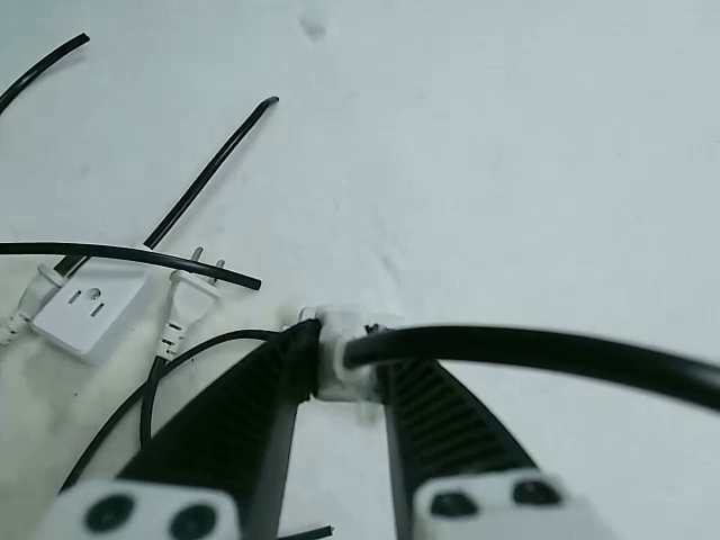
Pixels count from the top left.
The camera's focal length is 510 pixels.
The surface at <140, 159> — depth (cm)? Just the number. 27.6
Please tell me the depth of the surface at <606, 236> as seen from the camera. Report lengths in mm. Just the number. 266
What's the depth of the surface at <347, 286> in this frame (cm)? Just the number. 24.6
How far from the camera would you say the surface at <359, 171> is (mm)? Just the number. 278
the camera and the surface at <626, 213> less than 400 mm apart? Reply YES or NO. YES.
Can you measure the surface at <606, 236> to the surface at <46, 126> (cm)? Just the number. 30.9
